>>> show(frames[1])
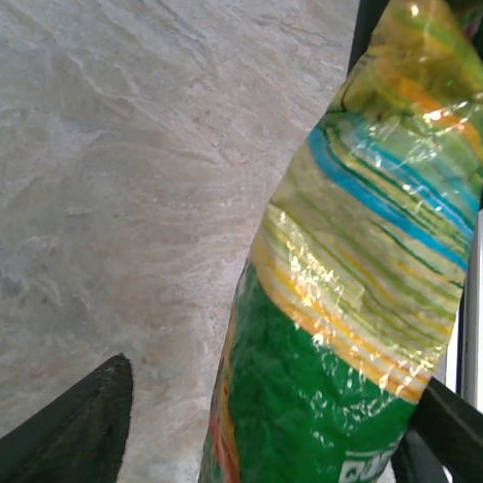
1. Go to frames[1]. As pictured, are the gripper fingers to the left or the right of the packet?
Left.
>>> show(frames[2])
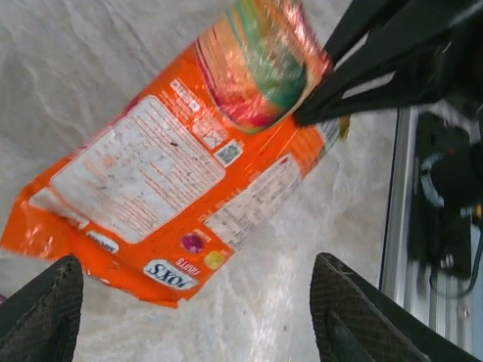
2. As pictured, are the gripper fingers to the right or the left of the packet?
Right.
